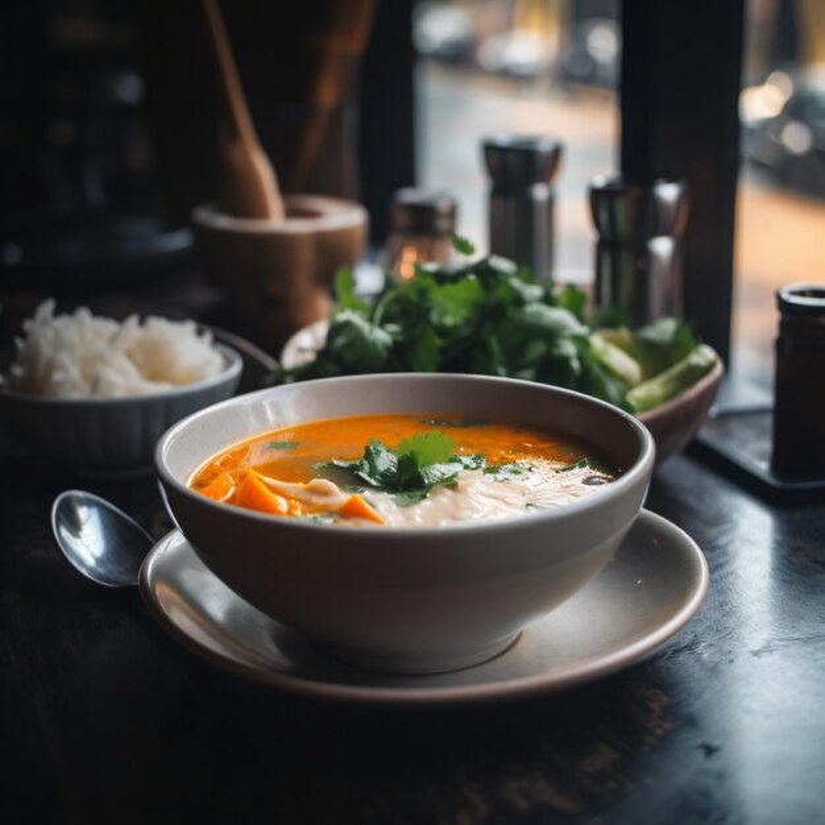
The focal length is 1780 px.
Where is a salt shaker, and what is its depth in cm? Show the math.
Location: (638, 247)
Endpoints: (637, 183), (639, 324)
Span in the image = √((639 - 637)² + (324 - 183)²) = 141 px
True span ≈ 7.1 cm
Distance from the camera = focal length × true span / span in the image = 1780 × 7.1 / 141 = 89.6 cm
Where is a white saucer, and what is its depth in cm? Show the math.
Location: (517, 672)
Endpoints: (165, 629), (691, 617)
Span in the image = √((691 - 165)² + (629 - 617)²) = 526 px
True span ≈ 17.2 cm
Distance from the camera = focal length × true span / span in the image = 1780 × 17.2 / 526 = 58.2 cm
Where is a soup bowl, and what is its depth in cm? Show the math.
Location: (409, 563)
Endpoints: (179, 527), (630, 523)
Span in the image = √((630 - 179)² + (527 - 523)²) = 451 px
True span ≈ 13.8 cm
Distance from the camera = focal length × true span / span in the image = 1780 × 13.8 / 451 = 54.5 cm
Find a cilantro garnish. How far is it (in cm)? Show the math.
Location: (409, 465)
Endpoints: (318, 468), (483, 460)
Span in the image = √((483 - 318)² + (468 - 460)²) = 165 px
True span ≈ 5.5 cm
Distance from the camera = focal length × true span / span in the image = 1780 × 5.5 / 165 = 59.3 cm
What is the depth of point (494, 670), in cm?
56.8
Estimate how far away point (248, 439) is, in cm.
63.7
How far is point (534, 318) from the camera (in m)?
0.773
